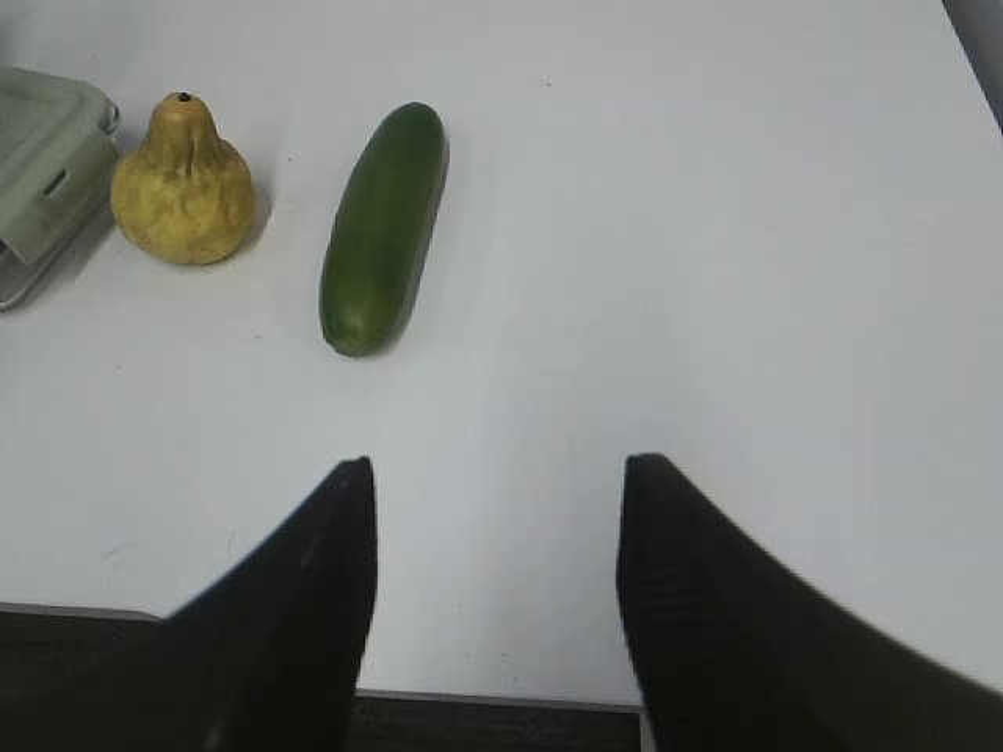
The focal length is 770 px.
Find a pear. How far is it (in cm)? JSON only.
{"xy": [182, 162], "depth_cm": 39.9}
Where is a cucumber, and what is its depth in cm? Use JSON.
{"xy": [380, 227], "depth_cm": 40.6}
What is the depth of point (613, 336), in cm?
41.9
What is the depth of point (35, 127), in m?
0.413
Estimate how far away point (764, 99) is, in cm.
52.4
